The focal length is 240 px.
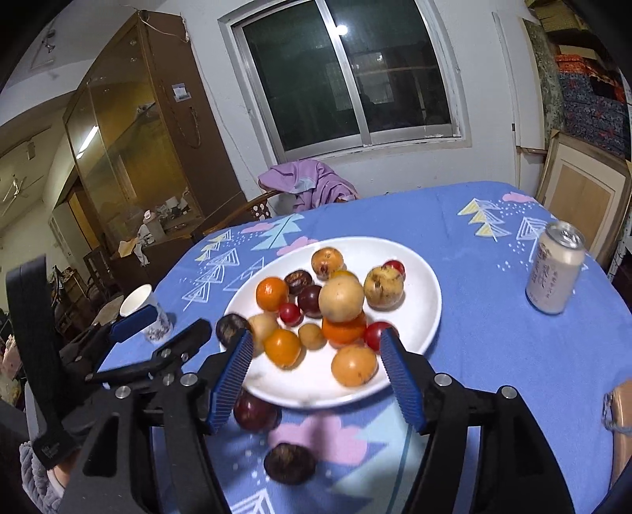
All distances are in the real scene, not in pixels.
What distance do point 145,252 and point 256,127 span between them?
0.978m

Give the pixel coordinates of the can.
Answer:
(557, 269)

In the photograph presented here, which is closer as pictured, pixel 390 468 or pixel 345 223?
pixel 390 468

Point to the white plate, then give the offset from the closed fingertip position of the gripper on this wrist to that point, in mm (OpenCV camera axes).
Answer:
(428, 304), offset (113, -1, 102)

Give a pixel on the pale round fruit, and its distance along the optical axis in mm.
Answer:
(341, 297), 204 mm

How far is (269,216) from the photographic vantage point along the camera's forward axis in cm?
118.7

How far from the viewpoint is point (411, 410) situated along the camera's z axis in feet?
0.242

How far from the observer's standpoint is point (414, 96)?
1.004 metres

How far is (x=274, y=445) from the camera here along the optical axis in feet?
0.577

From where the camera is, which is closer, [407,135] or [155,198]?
[407,135]

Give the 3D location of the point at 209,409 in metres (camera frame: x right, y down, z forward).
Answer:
(-0.036, 0.047, 0.066)

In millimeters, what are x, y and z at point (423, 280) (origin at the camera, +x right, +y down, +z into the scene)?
(121, 12, 259)

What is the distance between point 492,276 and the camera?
256 mm

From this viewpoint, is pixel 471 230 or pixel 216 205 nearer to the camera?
pixel 471 230

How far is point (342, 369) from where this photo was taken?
0.626 feet

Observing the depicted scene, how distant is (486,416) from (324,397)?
0.145 metres

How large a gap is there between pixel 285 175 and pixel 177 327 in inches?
35.48

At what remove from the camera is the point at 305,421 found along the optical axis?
191 millimetres

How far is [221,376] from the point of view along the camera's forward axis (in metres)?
0.080

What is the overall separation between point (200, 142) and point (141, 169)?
451mm
